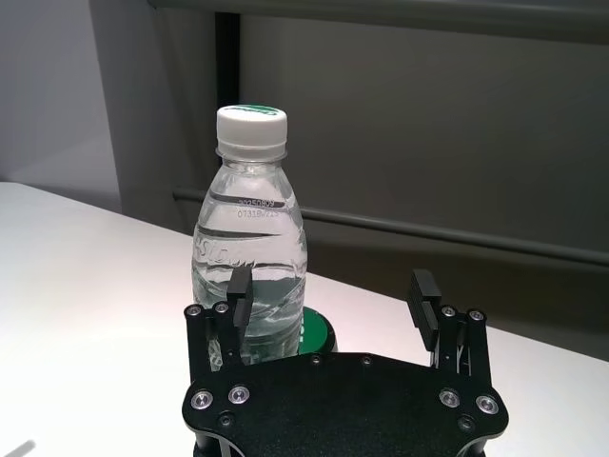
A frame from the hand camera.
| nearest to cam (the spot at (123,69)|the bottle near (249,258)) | bottle near (249,258) |
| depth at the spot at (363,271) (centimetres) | 92.8 |
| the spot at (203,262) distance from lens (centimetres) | 18.1 |
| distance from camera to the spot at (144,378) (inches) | 11.9 |
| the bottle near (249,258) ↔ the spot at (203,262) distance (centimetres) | 2.4 |
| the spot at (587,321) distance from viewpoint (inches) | 32.5 |
